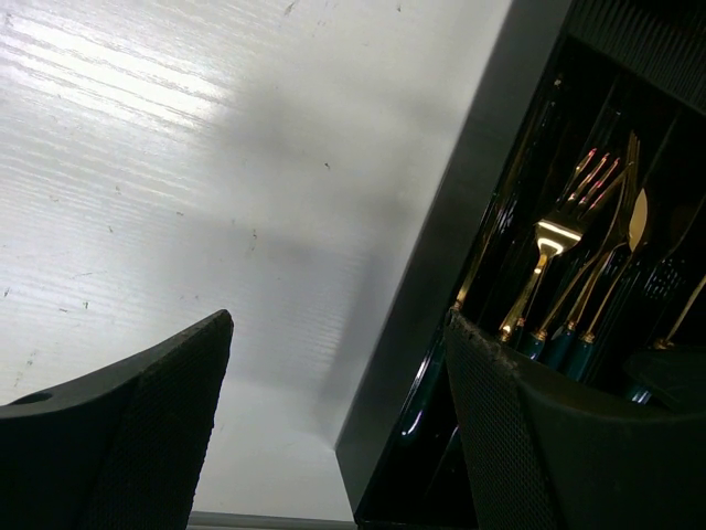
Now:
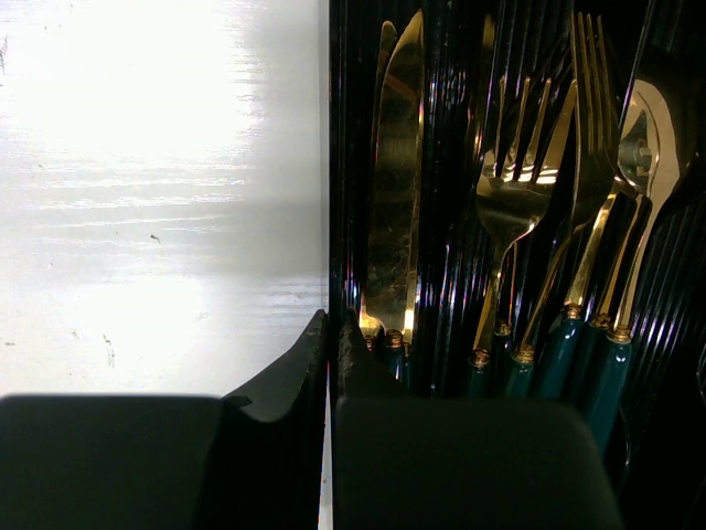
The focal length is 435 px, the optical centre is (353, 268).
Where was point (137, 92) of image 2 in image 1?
[366, 63]
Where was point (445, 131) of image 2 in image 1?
[542, 158]
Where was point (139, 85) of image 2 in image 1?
[369, 59]
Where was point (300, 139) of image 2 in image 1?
[450, 133]
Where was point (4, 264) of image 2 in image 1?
[215, 147]
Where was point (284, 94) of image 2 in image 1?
[452, 100]
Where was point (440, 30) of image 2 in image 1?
[556, 96]
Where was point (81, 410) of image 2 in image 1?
on the gripper
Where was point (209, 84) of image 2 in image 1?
[411, 76]
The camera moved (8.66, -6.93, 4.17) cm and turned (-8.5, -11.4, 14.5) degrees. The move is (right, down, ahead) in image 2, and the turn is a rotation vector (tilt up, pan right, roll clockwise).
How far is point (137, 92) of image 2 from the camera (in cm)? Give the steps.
Same point in image 1: (366, 63)
Lens distortion: small
Without the rotation = (366, 63) rotated by (8.5, 11.4, -14.5) degrees = (392, -34)
Disparity in x = 392 - 137 = 255 px
Pixels from centre = 392 - 353 = 39 px
Depth = (focal length * move right - pixels from centre * move ahead) / disparity = (435 * 8.66 - 39 * 4.17) / 255 = (3767.1 - 162.63) / 255 = 3604.47 / 255 = 14.1 cm
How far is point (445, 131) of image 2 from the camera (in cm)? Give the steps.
Same point in image 1: (542, 158)
Lens distortion: small
Without the rotation = (542, 158) rotated by (8.5, 11.4, -14.5) degrees = (621, 4)
Disparity in x = 621 - 445 = 176 px
Pixels from centre = 621 - 353 = 268 px
Depth = (focal length * move right - pixels from centre * move ahead) / disparity = (435 * 8.66 - 268 * 4.17) / 176 = (3767.1 - 1117.56) / 176 = 2649.54 / 176 = 15.1 cm
